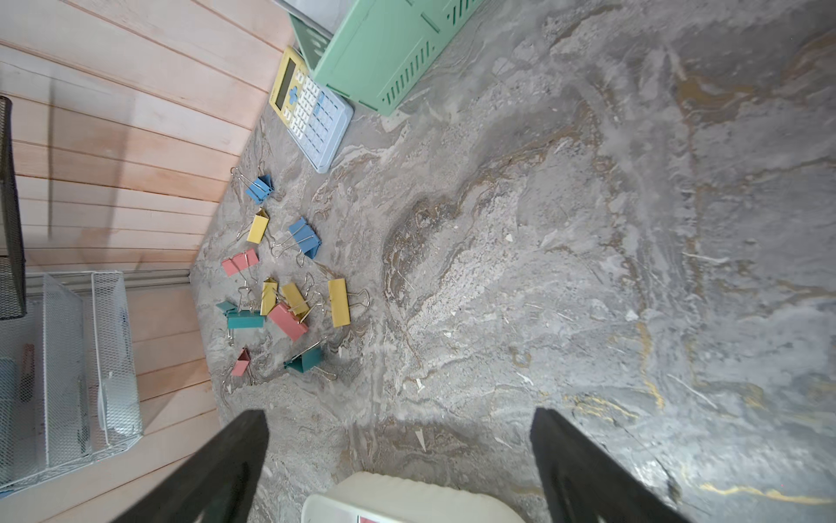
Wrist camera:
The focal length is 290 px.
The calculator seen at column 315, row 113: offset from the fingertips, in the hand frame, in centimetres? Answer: 10.7 centimeters to the left, then 7.6 centimeters up, then 32.5 centimeters forward
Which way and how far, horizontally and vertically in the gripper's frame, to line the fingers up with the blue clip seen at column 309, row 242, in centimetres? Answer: 12.2 centimeters to the left, then 6.5 centimeters down
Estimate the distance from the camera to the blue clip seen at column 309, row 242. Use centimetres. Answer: 37.9 centimeters
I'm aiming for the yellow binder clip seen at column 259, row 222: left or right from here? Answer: Left
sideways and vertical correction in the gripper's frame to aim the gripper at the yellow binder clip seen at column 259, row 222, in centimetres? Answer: 22.8 centimeters to the left, then 7.2 centimeters down
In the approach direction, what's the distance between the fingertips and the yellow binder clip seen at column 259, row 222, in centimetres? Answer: 37.4 centimeters
